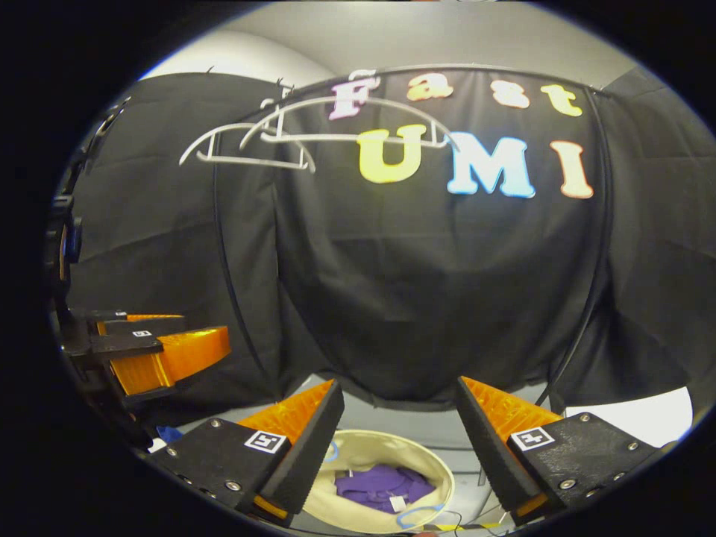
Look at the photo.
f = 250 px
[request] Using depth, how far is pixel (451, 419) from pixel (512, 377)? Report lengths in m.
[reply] Roughly 0.416 meters.
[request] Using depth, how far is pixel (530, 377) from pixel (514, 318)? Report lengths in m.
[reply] Roughly 0.541 meters.
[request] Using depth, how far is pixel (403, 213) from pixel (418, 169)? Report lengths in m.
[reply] Roughly 0.217 meters.
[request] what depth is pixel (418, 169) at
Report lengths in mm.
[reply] Roughly 862 millimeters.
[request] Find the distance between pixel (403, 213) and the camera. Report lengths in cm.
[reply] Roughly 90.6 centimeters.
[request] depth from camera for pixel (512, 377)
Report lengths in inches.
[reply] Roughly 37.1 inches.
